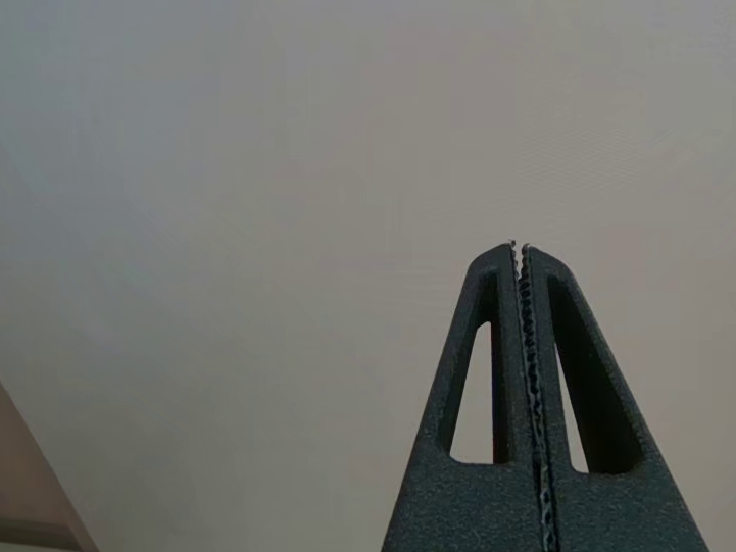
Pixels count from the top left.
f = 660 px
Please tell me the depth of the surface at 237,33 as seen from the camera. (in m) Roughly 0.468 m.
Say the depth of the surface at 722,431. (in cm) Roughly 57.4 cm.
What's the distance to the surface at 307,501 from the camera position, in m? Roughly 0.757 m.
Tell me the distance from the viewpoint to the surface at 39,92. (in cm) Roughly 52.9 cm.
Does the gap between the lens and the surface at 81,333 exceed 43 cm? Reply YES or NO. YES.
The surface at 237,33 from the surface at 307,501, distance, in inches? Roughly 20.2 in.
